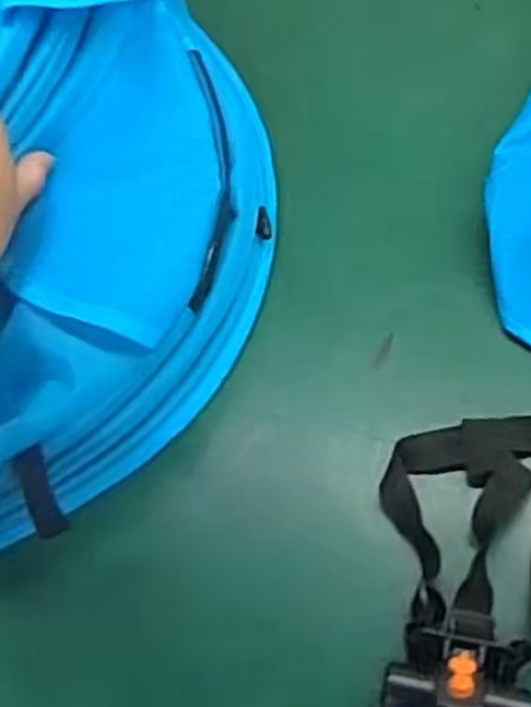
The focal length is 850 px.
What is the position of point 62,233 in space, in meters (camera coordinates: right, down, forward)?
(-0.116, -0.070, 0.499)

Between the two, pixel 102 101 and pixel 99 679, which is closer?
pixel 99 679

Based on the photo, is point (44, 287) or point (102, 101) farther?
point (102, 101)

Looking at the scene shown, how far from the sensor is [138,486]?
52.1 centimetres

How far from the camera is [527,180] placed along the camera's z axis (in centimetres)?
56.2

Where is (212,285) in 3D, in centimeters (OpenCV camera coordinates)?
(-3.1, -4.2, 51.8)

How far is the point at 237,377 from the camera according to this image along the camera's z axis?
545 mm

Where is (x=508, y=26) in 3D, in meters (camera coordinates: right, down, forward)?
(0.200, -0.269, 0.667)

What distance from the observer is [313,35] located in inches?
26.81

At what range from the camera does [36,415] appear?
1.563ft

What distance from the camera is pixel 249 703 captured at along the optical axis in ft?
1.503

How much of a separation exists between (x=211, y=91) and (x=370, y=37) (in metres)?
0.195

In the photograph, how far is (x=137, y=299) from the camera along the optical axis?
489mm

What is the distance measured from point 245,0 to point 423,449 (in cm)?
42.1

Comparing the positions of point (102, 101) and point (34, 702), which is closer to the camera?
point (34, 702)

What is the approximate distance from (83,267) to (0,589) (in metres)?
0.186

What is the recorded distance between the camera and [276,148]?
618 mm

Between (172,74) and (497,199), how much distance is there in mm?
230

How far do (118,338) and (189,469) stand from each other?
9.6cm

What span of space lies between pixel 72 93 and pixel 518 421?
0.339m

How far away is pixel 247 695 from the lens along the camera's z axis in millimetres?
460
